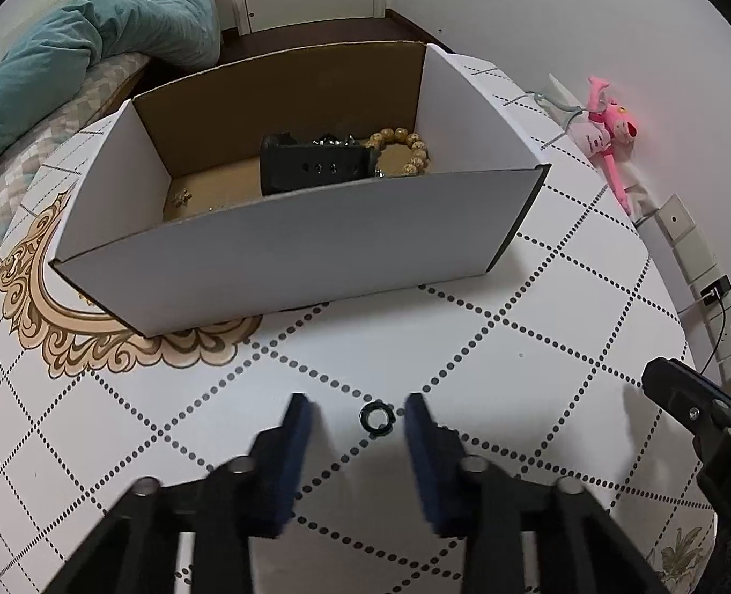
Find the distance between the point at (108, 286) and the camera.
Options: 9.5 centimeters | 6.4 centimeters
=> 9.5 centimeters
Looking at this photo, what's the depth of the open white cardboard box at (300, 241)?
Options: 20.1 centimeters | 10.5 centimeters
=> 10.5 centimeters
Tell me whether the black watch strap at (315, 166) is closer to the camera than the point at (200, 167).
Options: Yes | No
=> Yes
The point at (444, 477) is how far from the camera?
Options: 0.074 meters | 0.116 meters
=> 0.074 meters
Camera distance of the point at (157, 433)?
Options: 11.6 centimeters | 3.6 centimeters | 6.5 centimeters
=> 11.6 centimeters
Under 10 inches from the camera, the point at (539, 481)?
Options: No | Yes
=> Yes
